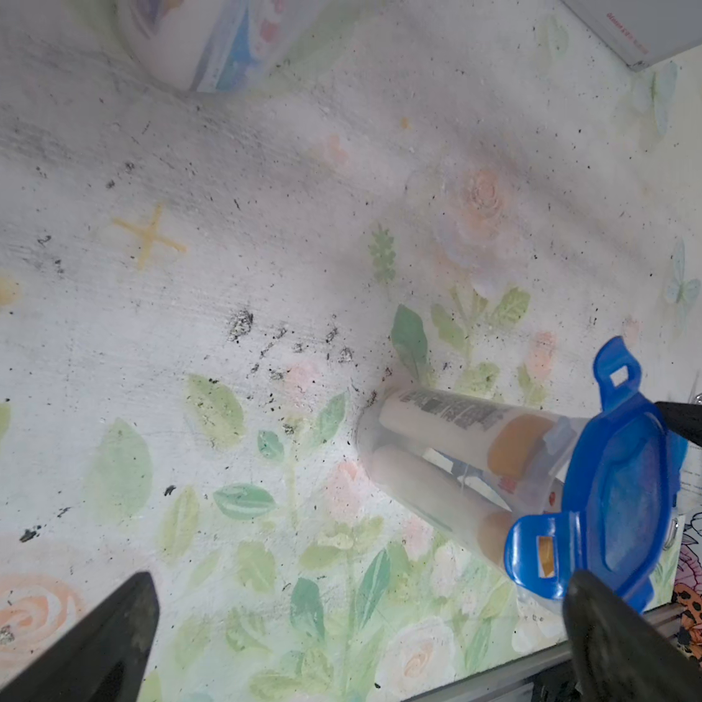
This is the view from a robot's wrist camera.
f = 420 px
Which way is the lid, left or right of the gripper jaws?
Options: left | right
-> right
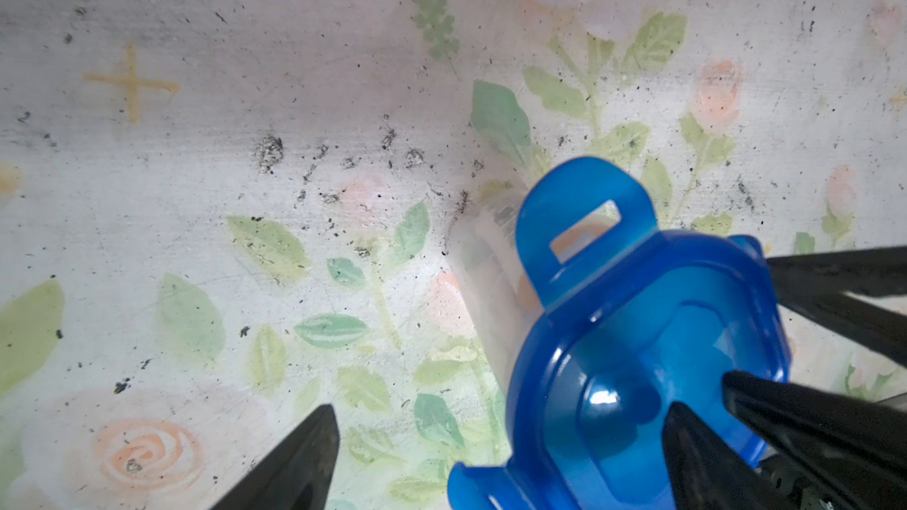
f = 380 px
Which way is the blue lid, left or right of the gripper jaws?
Options: left | right
-> right
